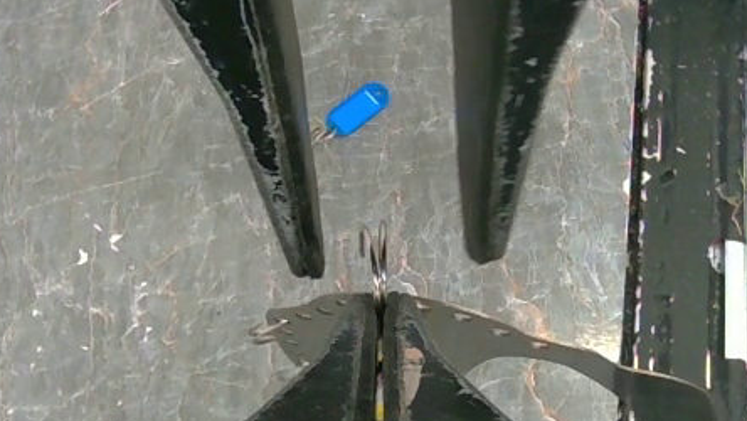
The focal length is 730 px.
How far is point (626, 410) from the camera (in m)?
0.394
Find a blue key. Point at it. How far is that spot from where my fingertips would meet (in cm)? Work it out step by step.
Where the fingertips would meet: at (380, 309), depth ≈ 14.9 cm
Blue key: at (345, 118), depth ≈ 49.4 cm
Forward = object depth - fingertip depth = 49.4 - 14.9 = 34.5 cm
Right of the fingertips ≈ -2.8 cm
Down from the fingertips ≈ -8.6 cm
Distance = sqrt(forward^2 + right^2 + down^2) = sqrt(34.5^2 + (-2.8)^2 + (-8.6)^2) = 35.7 cm
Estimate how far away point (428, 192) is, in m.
0.466
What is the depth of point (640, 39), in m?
0.492
